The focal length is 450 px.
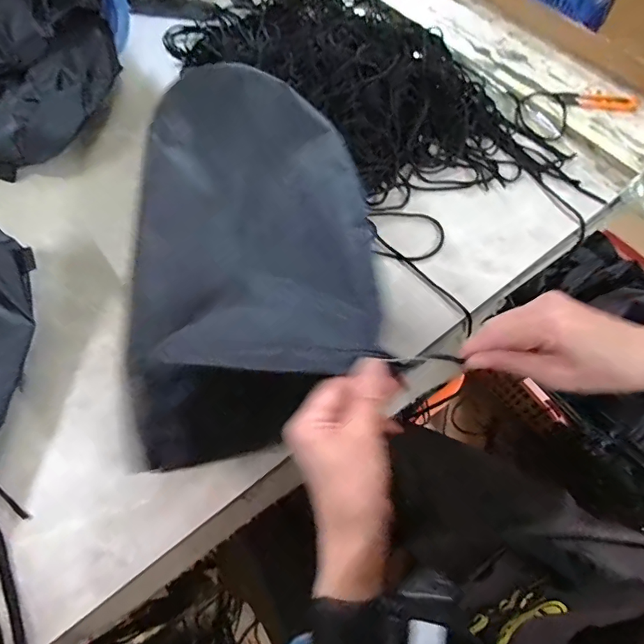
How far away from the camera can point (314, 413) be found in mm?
313

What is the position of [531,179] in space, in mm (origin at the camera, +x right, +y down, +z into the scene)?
(247, -168, 523)

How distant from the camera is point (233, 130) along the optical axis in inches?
18.74

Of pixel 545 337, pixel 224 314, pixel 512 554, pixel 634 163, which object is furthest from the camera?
pixel 634 163

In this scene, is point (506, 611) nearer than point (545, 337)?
No

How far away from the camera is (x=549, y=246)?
48.7 cm

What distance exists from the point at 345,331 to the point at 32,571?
336mm

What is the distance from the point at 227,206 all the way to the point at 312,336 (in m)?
0.200

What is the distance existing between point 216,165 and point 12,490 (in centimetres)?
36.7

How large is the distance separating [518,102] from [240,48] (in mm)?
370

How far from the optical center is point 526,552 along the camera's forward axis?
435 mm

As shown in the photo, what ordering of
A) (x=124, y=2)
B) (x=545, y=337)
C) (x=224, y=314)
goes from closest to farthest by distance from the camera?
(x=545, y=337), (x=224, y=314), (x=124, y=2)

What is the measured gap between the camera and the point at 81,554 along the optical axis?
0.385m

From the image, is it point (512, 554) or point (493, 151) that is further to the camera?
point (493, 151)

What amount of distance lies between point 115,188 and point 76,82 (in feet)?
0.478

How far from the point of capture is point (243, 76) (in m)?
0.494

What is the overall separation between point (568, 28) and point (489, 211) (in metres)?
0.284

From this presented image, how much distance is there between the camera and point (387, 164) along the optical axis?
1.712ft

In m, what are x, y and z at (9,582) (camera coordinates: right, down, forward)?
(-0.262, 0.218, 0.377)

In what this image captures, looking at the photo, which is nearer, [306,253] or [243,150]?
[306,253]

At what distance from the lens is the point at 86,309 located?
0.478 metres

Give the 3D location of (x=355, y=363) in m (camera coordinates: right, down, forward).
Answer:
(0.025, 0.031, 0.329)

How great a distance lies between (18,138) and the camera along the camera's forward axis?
521 mm
